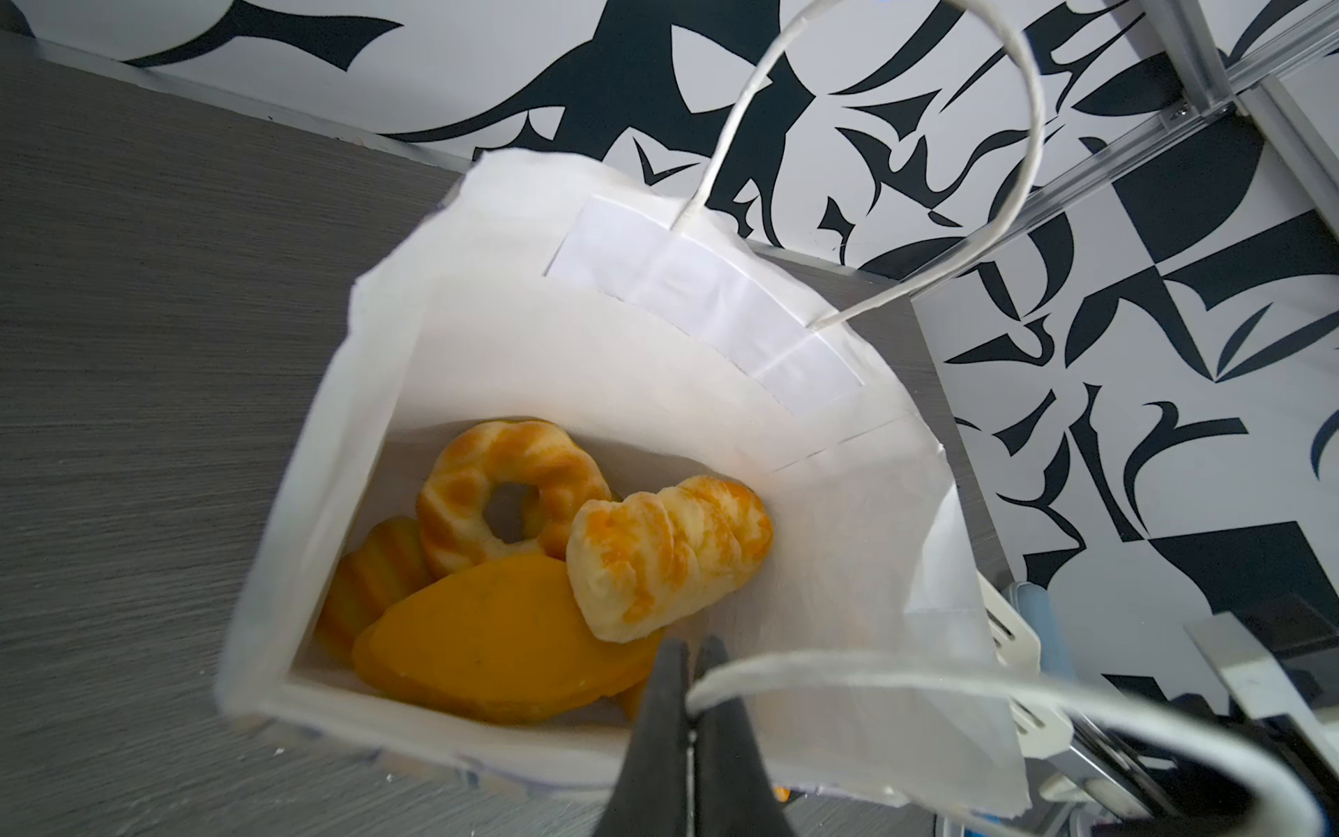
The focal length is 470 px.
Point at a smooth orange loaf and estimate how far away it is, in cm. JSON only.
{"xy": [492, 637], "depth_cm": 20.3}
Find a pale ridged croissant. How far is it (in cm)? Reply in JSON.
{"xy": [667, 562], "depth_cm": 21.1}
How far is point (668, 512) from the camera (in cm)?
22.1
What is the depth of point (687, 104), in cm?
44.6
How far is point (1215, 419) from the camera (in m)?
0.568
